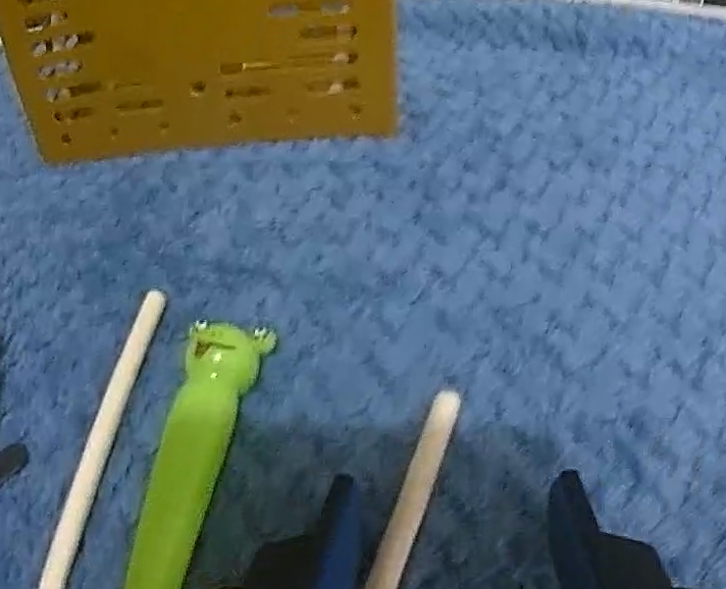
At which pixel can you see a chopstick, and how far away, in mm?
(390, 573), 116 mm

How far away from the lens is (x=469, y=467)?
0.444 ft

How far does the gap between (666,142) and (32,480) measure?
0.246 meters

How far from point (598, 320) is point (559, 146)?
87 millimetres

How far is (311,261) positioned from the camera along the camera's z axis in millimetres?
186

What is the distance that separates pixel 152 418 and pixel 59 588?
5.0cm

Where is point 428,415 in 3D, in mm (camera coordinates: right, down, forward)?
(15, 28, 142)

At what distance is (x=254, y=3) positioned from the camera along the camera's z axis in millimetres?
196

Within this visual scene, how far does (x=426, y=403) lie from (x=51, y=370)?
106 mm

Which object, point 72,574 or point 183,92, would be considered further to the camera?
point 183,92

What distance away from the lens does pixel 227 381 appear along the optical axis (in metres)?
0.147

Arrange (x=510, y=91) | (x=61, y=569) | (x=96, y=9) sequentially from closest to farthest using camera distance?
(x=61, y=569)
(x=96, y=9)
(x=510, y=91)

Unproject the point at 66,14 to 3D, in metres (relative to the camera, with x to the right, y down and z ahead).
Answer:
(-0.111, -0.102, 0.195)

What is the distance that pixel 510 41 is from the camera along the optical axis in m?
0.289

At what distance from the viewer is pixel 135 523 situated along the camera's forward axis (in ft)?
0.428

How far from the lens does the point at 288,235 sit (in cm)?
19.5

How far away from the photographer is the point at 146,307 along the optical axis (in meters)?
0.170

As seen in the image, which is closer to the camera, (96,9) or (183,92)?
(96,9)
